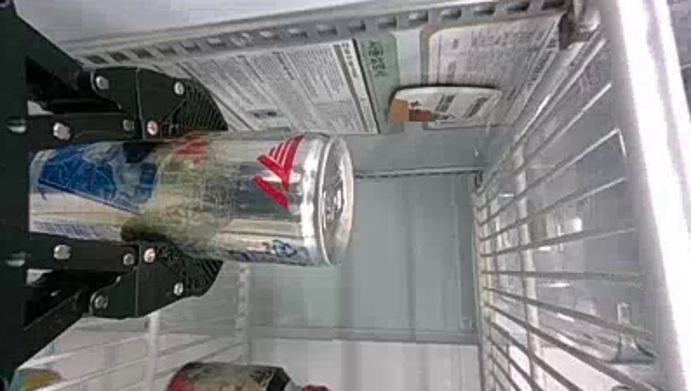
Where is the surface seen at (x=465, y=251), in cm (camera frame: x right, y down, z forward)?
(14.0, 6.5, 44.2)

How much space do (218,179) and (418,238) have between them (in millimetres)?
354

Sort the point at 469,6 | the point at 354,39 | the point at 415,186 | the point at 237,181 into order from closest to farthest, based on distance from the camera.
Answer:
the point at 237,181 < the point at 469,6 < the point at 354,39 < the point at 415,186

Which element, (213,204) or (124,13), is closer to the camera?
(213,204)

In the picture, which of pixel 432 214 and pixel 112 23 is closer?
pixel 112 23

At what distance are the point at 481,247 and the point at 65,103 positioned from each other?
1.259ft

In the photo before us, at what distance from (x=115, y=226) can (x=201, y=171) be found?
0.136ft

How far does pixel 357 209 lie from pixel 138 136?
354mm

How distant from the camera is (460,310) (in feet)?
1.415

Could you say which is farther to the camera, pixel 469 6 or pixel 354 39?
pixel 354 39

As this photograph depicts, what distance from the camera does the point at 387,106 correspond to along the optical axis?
267 millimetres

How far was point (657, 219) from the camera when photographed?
0.099 m

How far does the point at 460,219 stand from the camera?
44.9 centimetres

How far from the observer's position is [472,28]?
0.178m

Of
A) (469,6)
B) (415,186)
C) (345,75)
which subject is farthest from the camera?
(415,186)

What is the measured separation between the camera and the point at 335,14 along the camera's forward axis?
0.550ft

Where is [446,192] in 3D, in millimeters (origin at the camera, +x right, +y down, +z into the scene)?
(122, -4, 457)

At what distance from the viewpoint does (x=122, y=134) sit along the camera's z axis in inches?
4.89

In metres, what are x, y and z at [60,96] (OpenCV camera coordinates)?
(-0.086, -0.030, 0.113)

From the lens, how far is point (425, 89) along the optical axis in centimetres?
23.2

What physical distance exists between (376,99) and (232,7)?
4.61 inches

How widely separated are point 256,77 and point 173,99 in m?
0.093

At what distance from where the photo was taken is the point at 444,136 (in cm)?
31.5
